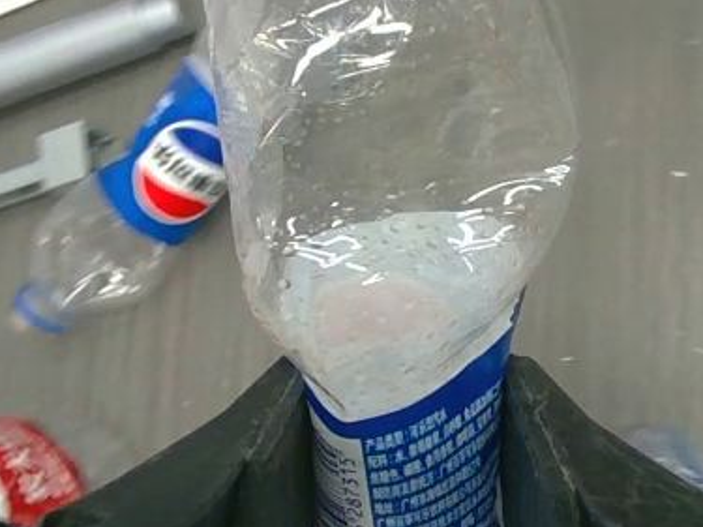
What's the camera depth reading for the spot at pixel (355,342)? 4.2 in
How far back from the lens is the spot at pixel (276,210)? 4.2 in
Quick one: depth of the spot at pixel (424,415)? 4.4 in
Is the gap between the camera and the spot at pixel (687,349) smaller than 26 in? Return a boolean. True
